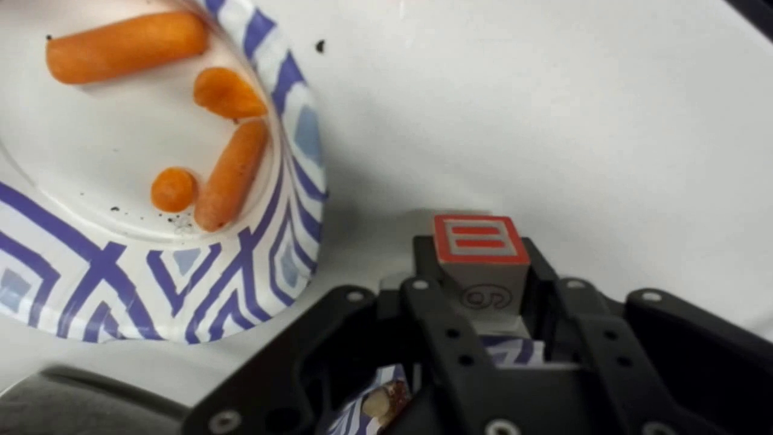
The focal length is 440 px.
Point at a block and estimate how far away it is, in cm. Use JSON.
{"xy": [484, 265], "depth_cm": 13.9}
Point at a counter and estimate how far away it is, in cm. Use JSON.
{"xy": [543, 121], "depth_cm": 15.4}
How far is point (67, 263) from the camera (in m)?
0.170
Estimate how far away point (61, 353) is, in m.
0.227
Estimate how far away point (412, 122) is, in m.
0.156
